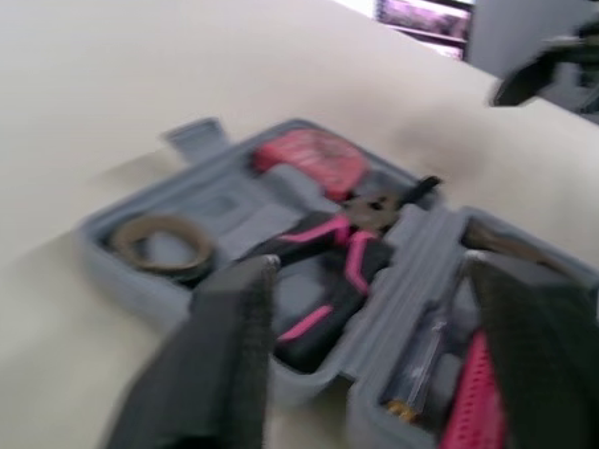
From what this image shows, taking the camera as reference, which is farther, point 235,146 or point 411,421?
point 235,146

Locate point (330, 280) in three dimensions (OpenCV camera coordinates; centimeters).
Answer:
(1.4, 2.4, 22.6)

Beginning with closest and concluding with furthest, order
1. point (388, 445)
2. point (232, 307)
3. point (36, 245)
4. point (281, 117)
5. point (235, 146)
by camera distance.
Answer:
point (232, 307)
point (388, 445)
point (36, 245)
point (235, 146)
point (281, 117)

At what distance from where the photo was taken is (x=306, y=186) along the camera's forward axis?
279mm

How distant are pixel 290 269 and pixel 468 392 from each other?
0.281 ft

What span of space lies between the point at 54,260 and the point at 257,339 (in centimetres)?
14.6

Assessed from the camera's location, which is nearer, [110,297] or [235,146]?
[110,297]

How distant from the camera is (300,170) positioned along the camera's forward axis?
0.290m

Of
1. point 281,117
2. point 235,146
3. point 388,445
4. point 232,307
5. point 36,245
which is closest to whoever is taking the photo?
point 232,307

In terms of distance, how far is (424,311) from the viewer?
22.0cm

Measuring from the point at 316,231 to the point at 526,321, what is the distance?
16.7cm

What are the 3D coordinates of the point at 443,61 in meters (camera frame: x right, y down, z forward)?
(0.183, -0.205, 0.643)

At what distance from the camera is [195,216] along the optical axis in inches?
9.33

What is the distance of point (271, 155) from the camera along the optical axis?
292 millimetres

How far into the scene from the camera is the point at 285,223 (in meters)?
0.254

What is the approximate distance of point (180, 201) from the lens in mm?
237

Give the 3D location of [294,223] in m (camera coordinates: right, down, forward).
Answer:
(-0.001, 0.000, 0.253)

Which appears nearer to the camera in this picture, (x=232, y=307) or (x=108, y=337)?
(x=232, y=307)

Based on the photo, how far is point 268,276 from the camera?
0.090m

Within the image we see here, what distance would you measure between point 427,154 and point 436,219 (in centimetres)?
13.2

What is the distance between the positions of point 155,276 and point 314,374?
69mm

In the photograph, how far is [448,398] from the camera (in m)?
0.191

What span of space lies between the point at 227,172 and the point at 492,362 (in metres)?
0.201
